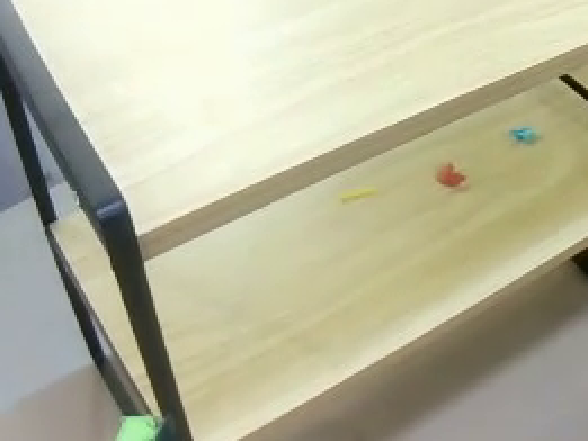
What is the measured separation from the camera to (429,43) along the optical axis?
35.8cm

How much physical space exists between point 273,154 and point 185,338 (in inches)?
7.91

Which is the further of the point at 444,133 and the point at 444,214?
the point at 444,133

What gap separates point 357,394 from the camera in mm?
628

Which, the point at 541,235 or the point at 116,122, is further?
the point at 541,235

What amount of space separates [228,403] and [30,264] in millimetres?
1355

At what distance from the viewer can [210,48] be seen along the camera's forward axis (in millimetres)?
358

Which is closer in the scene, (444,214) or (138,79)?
(138,79)

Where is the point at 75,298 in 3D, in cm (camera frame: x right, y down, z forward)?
(-15.1, 5.3, 55.0)

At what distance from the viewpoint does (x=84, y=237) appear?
51.6 cm

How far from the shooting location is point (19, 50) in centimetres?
33.4

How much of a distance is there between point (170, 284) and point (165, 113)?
0.646 ft

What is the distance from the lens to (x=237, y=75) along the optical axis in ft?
1.135

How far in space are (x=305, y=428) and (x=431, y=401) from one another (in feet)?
0.331

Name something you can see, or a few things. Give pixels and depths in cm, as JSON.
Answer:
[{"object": "shelves", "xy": [372, 1], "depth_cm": 38.0}]

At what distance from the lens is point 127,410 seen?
1.991 ft

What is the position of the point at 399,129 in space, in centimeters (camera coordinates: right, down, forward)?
(4.3, -3.7, 32.9)

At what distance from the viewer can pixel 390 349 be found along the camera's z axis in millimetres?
470
